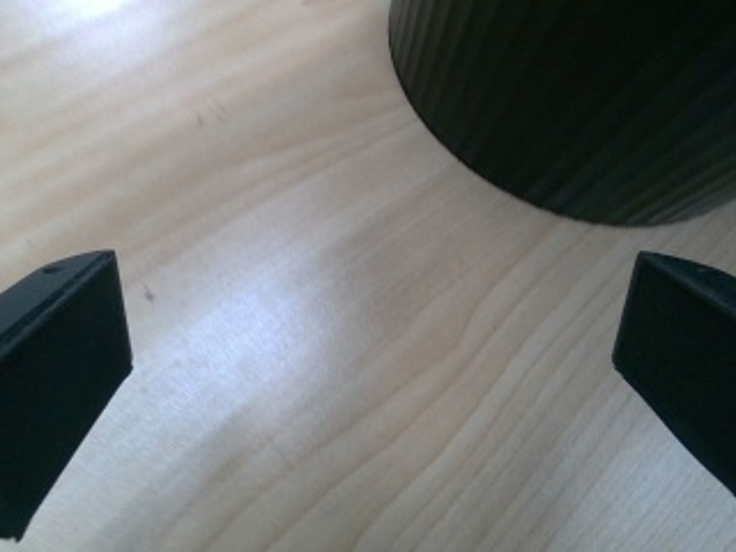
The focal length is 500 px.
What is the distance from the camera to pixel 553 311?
20.0cm

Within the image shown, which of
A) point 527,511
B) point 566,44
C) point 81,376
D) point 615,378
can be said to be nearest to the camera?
point 81,376

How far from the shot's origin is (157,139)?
0.202 metres

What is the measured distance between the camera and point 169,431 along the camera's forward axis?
16.3 cm

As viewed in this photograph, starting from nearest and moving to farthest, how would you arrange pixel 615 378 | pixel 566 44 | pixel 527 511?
pixel 566 44 < pixel 527 511 < pixel 615 378

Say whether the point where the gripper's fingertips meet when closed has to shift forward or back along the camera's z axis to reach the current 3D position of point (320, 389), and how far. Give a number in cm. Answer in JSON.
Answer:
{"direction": "forward", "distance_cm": 6.8}

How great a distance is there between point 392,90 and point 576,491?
0.587 ft

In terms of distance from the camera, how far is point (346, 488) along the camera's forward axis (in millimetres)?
165

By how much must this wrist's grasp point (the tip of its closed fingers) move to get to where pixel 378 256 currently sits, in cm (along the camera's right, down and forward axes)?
(0.5, -0.3, 9.0)

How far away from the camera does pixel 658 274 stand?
0.082 metres

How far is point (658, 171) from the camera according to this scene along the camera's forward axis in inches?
7.00

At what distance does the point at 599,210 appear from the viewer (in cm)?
20.7

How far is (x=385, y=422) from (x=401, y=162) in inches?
4.26

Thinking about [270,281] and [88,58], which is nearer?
[270,281]

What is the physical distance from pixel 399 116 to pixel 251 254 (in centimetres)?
9.3

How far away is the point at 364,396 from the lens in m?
0.177

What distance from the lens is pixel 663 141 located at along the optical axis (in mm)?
164

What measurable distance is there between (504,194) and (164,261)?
0.466 ft

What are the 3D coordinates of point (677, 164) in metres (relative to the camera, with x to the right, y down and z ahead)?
(0.104, -0.038, 0.173)

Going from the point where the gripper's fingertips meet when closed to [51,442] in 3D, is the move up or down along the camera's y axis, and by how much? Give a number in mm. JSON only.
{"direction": "down", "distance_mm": 27}

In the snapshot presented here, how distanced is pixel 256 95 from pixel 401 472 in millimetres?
165

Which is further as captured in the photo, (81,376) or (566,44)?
(566,44)

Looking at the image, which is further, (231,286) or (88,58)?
(88,58)

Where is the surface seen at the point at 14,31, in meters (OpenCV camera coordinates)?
(-0.157, -0.109, 0.212)

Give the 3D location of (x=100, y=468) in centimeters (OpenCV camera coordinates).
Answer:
(-8.6, 6.2, 15.5)

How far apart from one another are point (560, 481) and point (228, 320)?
13.0cm

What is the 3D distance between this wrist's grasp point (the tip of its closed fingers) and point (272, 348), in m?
0.083
